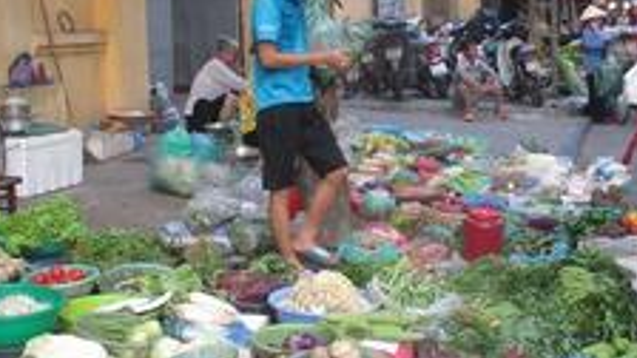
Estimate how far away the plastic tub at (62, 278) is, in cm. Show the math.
Edges: (25, 279), (97, 281)
Real size ≈ 35.1 cm
Apparent size = √((97 − 25)² + (281 − 279)²) = 72 px
Focal length ≈ 1110 px
Depth = focal length × real size ÷ apparent size = 1110 × 35.1 ÷ 72 = 541.1 cm
